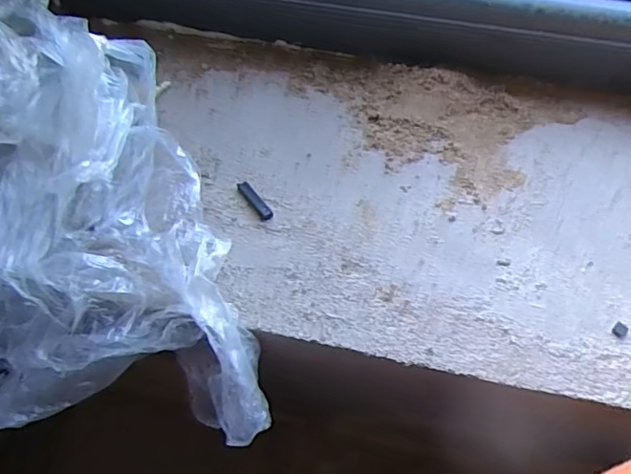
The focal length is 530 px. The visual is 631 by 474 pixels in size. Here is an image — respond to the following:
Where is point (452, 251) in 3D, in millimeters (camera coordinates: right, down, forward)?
(92, 10, 359)

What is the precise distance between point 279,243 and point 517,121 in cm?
19.8

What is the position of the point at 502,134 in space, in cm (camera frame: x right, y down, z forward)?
(13.7, -7.5, 39.1)

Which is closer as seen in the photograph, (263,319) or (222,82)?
(263,319)

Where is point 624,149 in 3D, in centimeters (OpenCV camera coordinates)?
(22.3, -6.3, 38.5)

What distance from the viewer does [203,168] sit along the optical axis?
380 mm

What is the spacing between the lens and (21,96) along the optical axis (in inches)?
12.62

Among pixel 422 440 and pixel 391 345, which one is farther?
pixel 422 440

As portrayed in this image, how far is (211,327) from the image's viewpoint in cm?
30.5

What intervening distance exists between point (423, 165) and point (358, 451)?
1.727 metres

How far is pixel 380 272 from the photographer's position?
1.163ft

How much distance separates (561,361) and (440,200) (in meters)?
0.129

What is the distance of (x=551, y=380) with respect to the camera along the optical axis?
326 millimetres

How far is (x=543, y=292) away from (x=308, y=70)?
0.237 meters

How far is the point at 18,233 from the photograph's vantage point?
32.7cm

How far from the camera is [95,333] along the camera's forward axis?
1.046ft

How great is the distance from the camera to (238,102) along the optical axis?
1.352 ft

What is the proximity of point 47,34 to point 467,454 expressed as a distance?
1.945 metres

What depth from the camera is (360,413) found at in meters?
1.916

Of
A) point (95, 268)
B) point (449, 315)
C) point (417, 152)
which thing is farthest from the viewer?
point (417, 152)

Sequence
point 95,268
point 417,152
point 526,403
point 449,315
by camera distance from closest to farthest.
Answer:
point 95,268, point 449,315, point 417,152, point 526,403

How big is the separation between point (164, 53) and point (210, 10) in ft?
0.172
